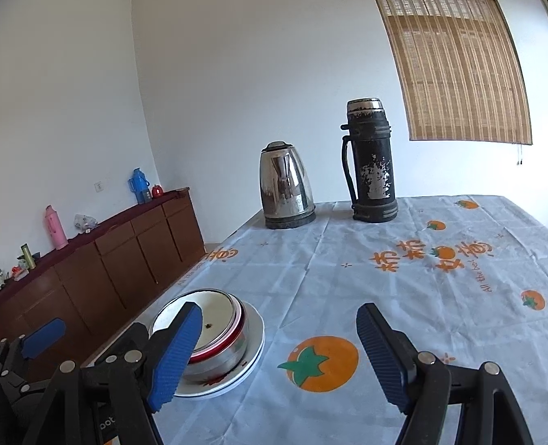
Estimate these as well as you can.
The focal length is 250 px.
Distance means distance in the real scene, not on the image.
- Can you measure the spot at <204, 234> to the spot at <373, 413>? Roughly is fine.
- about 9 ft
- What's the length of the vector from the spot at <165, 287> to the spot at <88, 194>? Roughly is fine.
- about 4 ft
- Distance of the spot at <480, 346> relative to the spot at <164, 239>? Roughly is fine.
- about 8 ft
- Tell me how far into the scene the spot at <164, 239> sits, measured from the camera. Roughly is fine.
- about 7 ft
